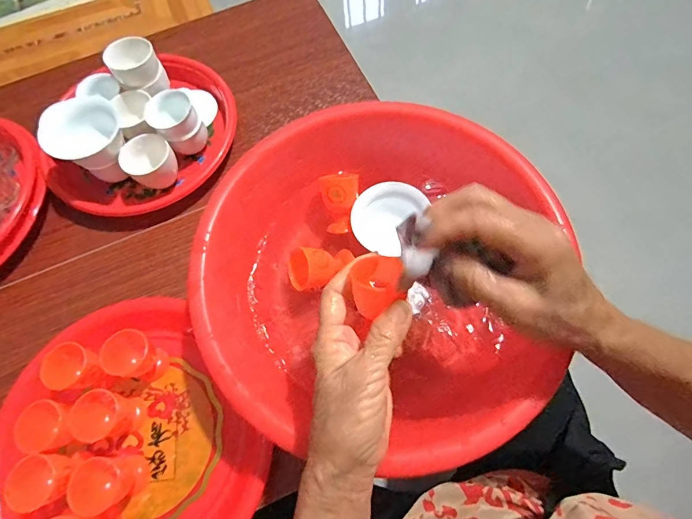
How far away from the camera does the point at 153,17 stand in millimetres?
654

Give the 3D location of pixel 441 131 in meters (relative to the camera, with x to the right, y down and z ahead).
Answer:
(0.093, -0.125, 0.381)

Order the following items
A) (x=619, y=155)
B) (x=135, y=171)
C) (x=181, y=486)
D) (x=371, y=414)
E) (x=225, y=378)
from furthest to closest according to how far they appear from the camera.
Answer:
(x=619, y=155) > (x=135, y=171) > (x=181, y=486) > (x=225, y=378) > (x=371, y=414)

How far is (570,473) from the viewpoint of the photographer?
46.4cm

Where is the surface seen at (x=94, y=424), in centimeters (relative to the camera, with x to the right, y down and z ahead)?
(-22.5, 14.8, 35.2)

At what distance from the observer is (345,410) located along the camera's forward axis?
233 mm

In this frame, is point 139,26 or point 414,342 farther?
point 139,26

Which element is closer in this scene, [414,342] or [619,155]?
[414,342]

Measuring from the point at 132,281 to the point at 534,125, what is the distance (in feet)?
5.235

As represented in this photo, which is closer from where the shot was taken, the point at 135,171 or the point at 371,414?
the point at 371,414

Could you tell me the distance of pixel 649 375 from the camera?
0.249m

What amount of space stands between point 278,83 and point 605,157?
1.413m

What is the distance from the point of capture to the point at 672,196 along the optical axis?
3.984 feet

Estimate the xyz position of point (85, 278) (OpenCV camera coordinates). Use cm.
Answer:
(-30.7, 2.2, 46.1)

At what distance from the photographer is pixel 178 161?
48.9cm

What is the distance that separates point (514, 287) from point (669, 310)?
60.99 inches

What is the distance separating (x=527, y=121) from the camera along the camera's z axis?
1.585 metres

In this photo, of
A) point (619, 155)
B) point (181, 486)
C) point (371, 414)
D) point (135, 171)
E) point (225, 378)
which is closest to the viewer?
point (371, 414)

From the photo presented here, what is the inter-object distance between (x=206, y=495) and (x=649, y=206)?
60.98 inches

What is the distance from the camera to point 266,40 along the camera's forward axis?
0.569 meters

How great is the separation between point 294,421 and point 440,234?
0.178m

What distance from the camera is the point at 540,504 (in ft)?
1.282

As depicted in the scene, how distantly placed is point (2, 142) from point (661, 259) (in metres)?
1.737
